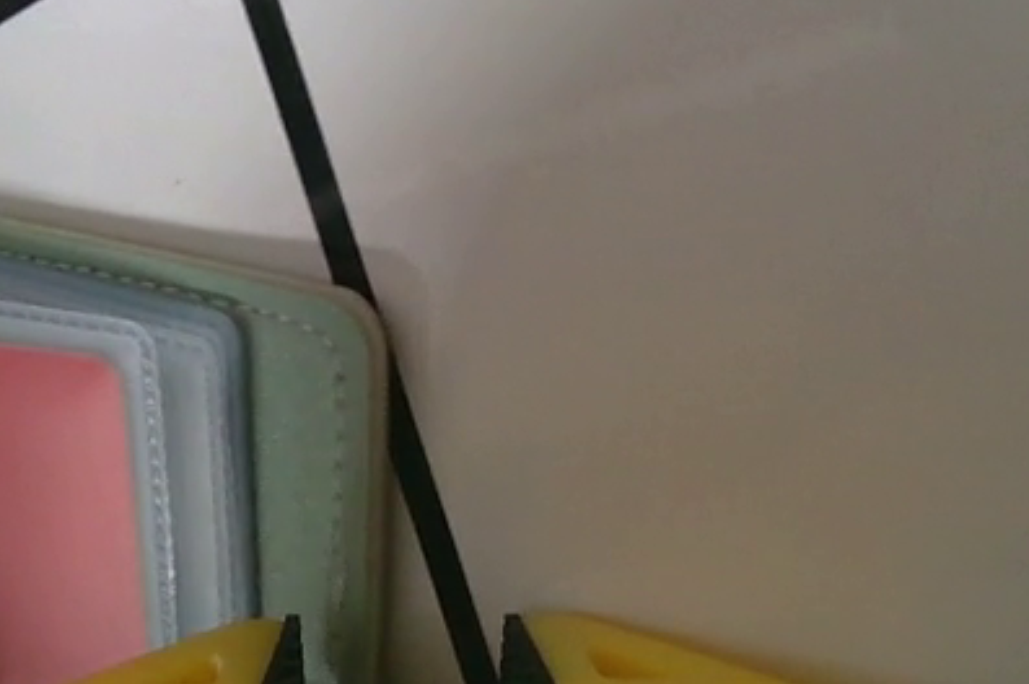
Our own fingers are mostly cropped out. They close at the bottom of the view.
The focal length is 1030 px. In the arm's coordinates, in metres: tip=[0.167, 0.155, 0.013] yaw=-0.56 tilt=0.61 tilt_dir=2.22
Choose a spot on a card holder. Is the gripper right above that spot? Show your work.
Card holder: pixel (320, 465)
Spot straight below the gripper: (433, 641)
Offset right in the image ≈ -0.009 m
Offset up in the image ≈ 0.018 m
Image right, in the arm's axes = (cos(yaw), sin(yaw)) = (cos(-0.56), sin(-0.56)) = (0.847, -0.531)
Image up, in the arm's axes = (-sin(yaw), cos(yaw)) = (0.531, 0.847)
Move = offset right × image right + offset up × image up = -0.009 × (0.847, -0.531) + 0.018 × (0.531, 0.847) = (0.002, 0.020) m
Goal = tip + move = (0.167, 0.155) + (0.002, 0.020) = (0.169, 0.175) m
Length of the move = √(0.002² + 0.020²) = 0.02010 m
Lined up (within 0.02 m)? 0.02010 ≥ 0.02, so no
